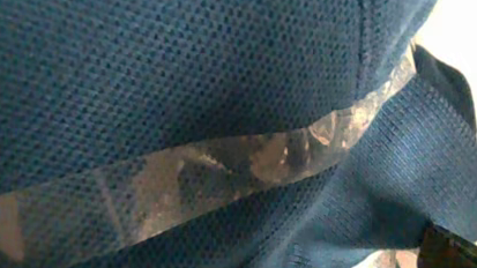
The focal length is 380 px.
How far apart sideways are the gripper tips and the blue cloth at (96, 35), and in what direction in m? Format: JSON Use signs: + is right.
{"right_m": -0.021}
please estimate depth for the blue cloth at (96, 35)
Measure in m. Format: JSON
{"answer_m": 0.058}
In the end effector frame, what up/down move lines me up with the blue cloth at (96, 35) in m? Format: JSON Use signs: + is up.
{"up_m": 0.058}
